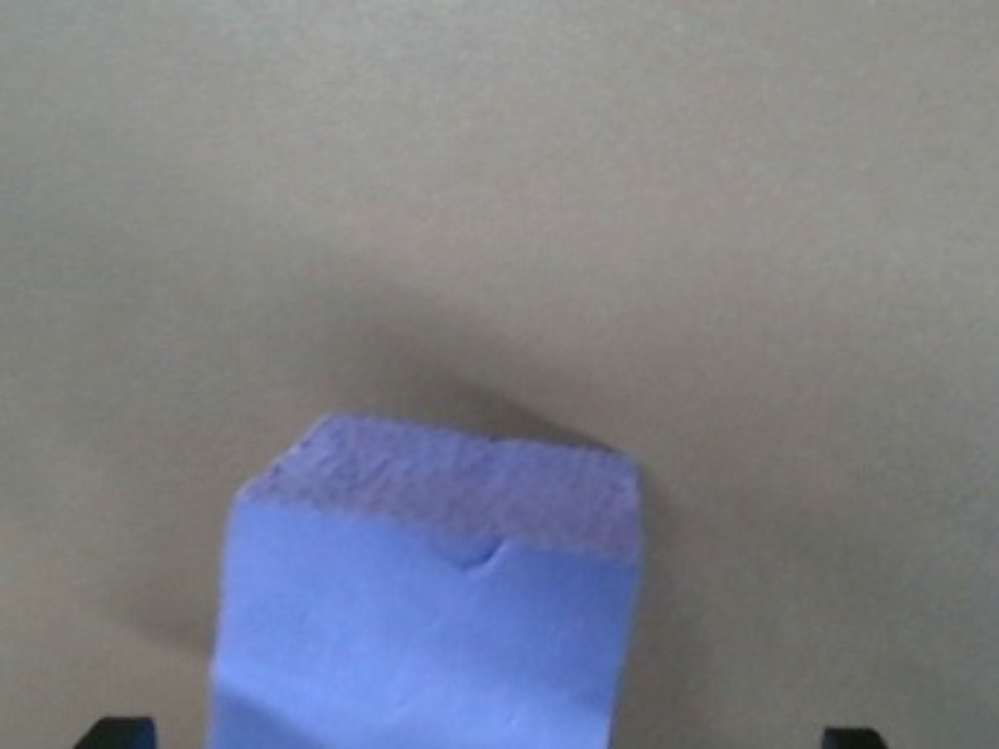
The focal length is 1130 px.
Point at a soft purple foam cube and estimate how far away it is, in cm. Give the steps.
Location: (425, 582)
Endpoints: (218, 633), (613, 696)
Apparent size = √((613 - 218)² + (696 - 633)²) = 400 px
Physical size ≈ 5.8 cm
Depth = focal length · physical size / apparent size = 1130 · 5.8 / 400 = 16.4 cm
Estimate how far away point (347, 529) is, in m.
0.160
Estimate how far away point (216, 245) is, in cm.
21.1
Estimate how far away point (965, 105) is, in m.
0.202
